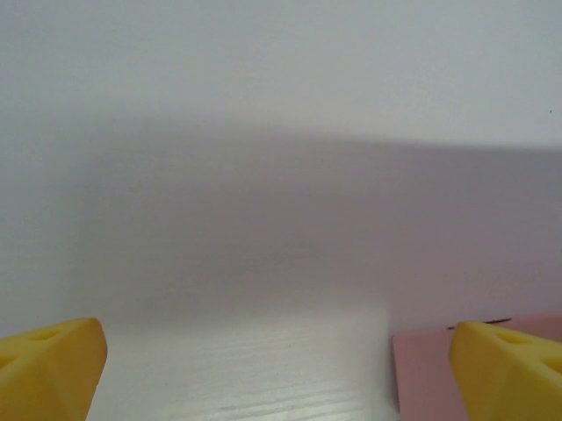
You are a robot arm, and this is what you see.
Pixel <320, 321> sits 15.8 cm from the camera.
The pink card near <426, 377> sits 16.4 cm from the camera.
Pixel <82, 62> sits 14.3 cm from the camera.
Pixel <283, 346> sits 15.2 cm from the camera.
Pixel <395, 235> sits 17.7 cm from the camera.
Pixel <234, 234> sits 15.2 cm from the camera.
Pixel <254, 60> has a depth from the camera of 16.7 cm.
